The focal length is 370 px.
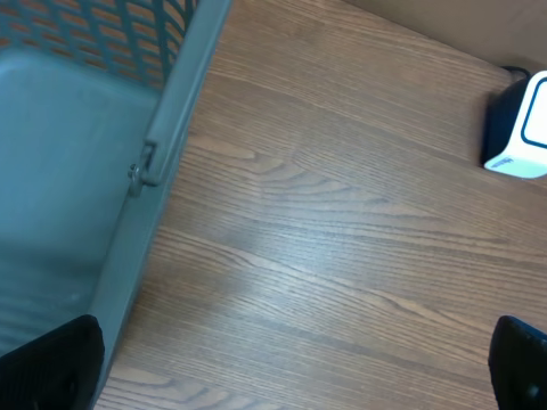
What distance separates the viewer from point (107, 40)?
373 mm

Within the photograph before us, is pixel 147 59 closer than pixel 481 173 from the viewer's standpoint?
Yes

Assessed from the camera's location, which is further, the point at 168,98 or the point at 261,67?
the point at 261,67

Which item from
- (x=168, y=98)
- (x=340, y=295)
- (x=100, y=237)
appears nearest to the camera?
(x=168, y=98)

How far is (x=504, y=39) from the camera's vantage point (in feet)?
1.65

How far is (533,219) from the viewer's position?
51.8cm

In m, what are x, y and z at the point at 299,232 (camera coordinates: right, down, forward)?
(0.033, 0.035, 0.470)

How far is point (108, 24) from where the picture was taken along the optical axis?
0.34 meters

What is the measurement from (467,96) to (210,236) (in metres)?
0.42

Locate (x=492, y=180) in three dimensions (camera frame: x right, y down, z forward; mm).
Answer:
(317, -35, 517)

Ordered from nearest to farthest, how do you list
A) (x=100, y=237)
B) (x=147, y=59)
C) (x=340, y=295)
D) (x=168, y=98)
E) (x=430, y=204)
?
(x=168, y=98), (x=147, y=59), (x=100, y=237), (x=340, y=295), (x=430, y=204)

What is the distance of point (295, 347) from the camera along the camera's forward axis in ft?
1.48

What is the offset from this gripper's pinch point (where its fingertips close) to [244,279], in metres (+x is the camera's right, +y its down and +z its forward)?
(-0.039, 0.057, 0.358)

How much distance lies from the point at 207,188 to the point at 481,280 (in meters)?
0.39

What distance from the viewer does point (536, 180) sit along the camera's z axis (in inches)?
20.74

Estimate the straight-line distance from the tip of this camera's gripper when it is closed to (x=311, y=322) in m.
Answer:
0.38

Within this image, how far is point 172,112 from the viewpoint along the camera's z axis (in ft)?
0.61

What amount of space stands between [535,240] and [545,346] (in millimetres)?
550

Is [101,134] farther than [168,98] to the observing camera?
Yes

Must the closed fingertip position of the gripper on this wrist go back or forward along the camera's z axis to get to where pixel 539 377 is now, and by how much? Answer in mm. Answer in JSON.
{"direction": "back", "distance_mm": 23}

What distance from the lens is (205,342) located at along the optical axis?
43.8 cm

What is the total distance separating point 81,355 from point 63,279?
379mm

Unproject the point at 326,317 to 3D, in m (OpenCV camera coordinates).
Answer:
(0.067, 0.141, 0.460)

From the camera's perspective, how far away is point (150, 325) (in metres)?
0.43

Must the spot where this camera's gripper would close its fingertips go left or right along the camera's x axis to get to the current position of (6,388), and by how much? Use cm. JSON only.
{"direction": "left", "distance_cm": 5.0}

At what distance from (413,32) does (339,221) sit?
11.97 inches
